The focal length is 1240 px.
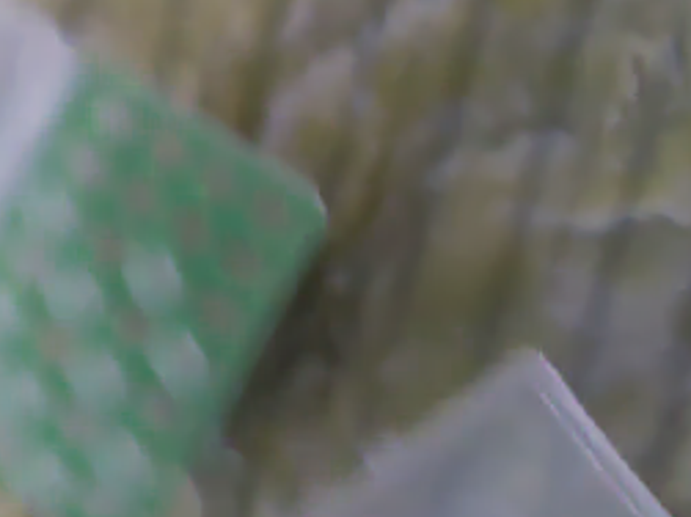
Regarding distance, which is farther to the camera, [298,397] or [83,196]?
[298,397]

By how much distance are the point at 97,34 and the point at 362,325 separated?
0.525 feet

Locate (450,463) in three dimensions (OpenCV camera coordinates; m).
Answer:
(0.043, 0.084, 0.507)

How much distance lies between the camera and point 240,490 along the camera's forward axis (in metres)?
0.51

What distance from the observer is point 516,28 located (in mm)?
512

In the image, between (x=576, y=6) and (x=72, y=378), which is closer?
(x=72, y=378)

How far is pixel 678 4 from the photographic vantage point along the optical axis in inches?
20.29

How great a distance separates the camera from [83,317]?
0.36 meters

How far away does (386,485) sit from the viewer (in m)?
0.42

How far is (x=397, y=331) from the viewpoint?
0.51m

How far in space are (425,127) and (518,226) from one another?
0.183 feet

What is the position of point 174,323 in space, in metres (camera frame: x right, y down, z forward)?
(-0.051, 0.019, 0.367)

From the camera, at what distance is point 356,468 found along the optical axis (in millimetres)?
509

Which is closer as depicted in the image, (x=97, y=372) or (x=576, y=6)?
(x=97, y=372)

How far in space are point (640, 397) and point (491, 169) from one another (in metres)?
0.11

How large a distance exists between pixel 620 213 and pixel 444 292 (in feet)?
0.26

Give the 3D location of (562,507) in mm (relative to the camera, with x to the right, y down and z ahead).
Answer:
(89, 102, 510)

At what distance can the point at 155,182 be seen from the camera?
370 millimetres

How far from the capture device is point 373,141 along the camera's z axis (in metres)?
0.51

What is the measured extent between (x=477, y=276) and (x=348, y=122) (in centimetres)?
8.2

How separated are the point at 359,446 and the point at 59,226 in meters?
0.19
